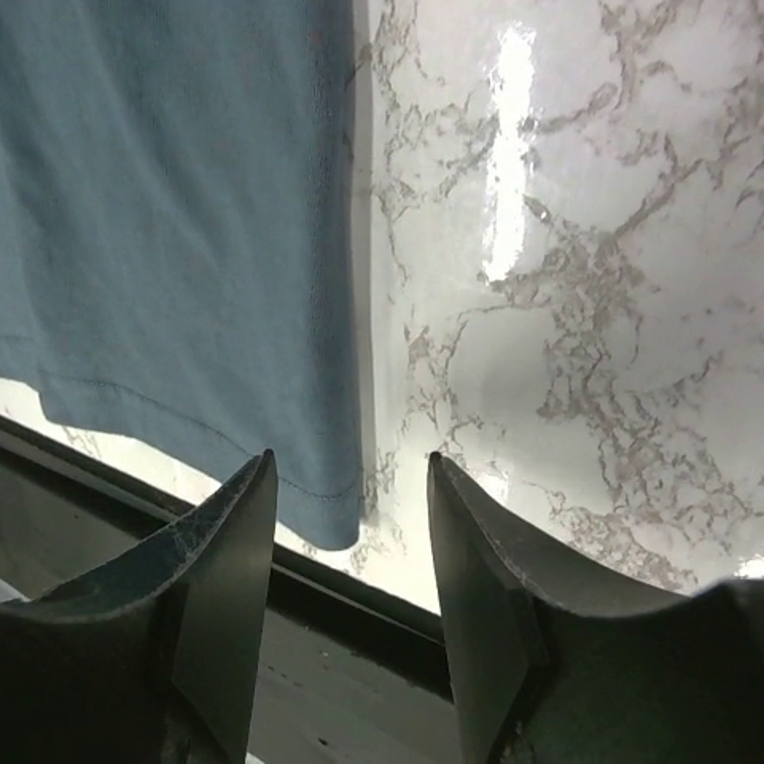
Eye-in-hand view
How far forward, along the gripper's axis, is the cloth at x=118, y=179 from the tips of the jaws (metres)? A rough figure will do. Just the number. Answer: 0.09
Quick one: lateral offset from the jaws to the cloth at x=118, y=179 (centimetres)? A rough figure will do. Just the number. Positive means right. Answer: -7
